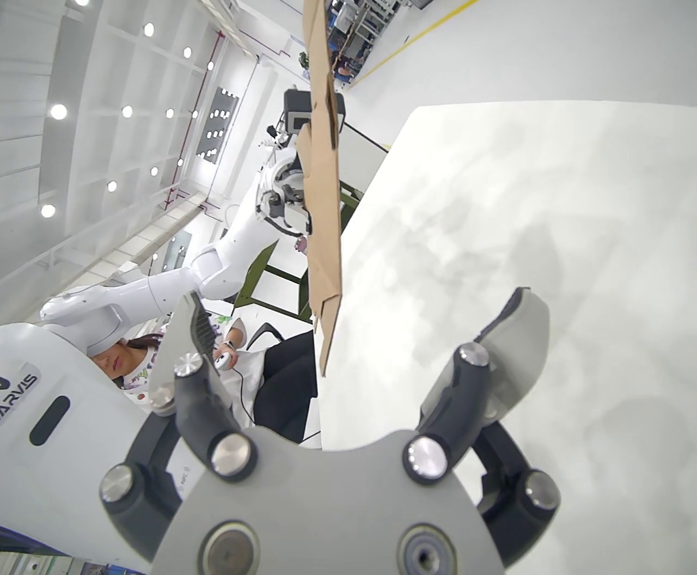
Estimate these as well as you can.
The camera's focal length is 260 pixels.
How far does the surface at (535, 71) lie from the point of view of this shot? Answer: 1157 mm
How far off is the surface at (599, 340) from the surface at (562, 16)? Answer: 1779 mm
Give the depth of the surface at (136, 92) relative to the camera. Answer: 4356 mm
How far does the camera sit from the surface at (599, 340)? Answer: 167 mm
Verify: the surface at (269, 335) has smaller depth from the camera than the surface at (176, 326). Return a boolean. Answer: False
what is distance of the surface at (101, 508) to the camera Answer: 301 mm
